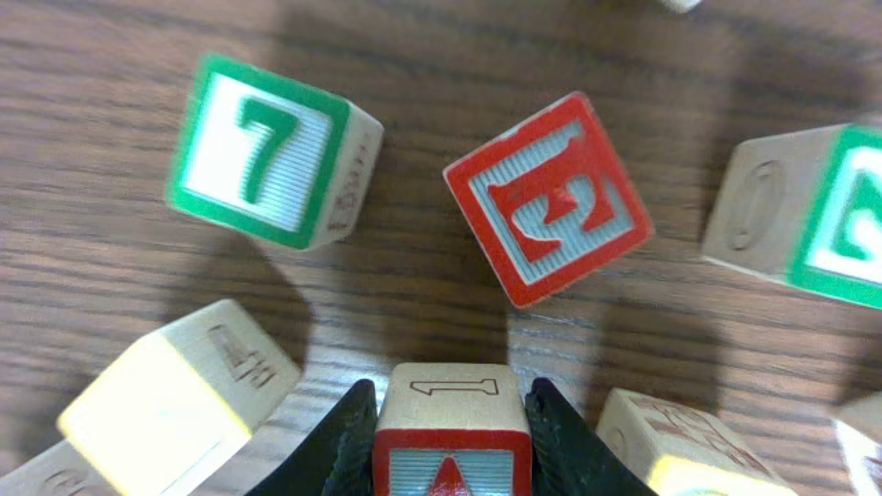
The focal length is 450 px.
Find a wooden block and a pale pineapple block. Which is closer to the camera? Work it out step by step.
Wooden block: pixel (451, 441), depth ≈ 7.9 cm
Pale pineapple block: pixel (57, 474), depth ≈ 11.5 cm
Depths: 7.9 < 11.5
Closer: wooden block
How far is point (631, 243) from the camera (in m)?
0.081
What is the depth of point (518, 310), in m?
0.116
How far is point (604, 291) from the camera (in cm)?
11.4
